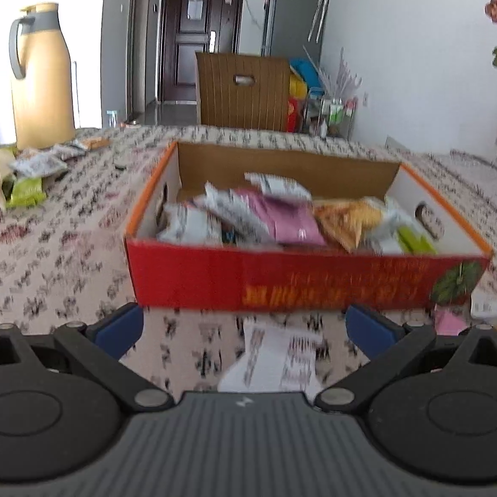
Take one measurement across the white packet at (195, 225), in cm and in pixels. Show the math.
Physical size ~ 4.4 cm
Opposite edges: (168, 222), (220, 229)
Apparent size = sqrt((220 - 168)**2 + (229 - 222)**2) = 52 px
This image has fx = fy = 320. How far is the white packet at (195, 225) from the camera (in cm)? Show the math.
Depth = focal length * physical size / apparent size = 320 * 4.4 / 52 = 27.1 cm
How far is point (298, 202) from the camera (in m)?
0.32
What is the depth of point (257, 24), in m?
3.95
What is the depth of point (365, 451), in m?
0.04
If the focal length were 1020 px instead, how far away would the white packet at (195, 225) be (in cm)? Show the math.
Depth = focal length * physical size / apparent size = 1020 * 4.4 / 52 = 86.3 cm
